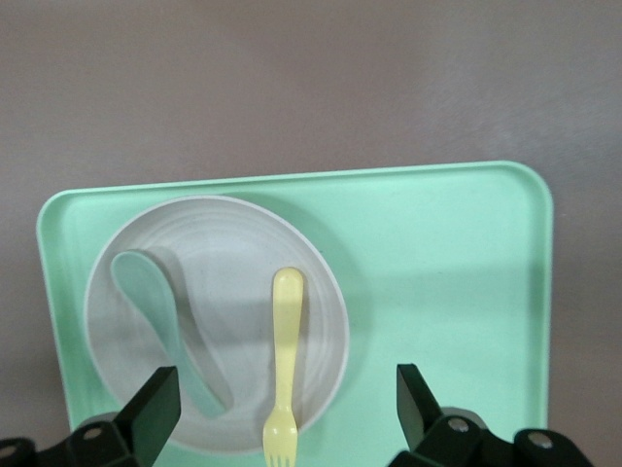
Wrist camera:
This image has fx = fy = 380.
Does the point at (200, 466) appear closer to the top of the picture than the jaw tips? No.
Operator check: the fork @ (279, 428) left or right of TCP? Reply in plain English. The fork @ (279, 428) is positioned to the gripper's left.
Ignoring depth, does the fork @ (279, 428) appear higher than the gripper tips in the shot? No.
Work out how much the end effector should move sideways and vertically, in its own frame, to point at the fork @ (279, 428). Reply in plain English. The sideways and vertical offset from the gripper's axis to the fork @ (279, 428) is 0.014m left and 0.097m down.
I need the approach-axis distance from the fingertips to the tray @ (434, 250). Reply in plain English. The fingertips would draw even with the tray @ (434, 250) after a forward move of 0.111m.
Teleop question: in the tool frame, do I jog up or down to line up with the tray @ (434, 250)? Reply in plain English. To aim directly at the tray @ (434, 250), the end effector must shift, in its own frame, up.
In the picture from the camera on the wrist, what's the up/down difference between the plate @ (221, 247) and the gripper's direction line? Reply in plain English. In the gripper's frame, the plate @ (221, 247) sits relative to its pointing line, up or down, at 0.036m up.
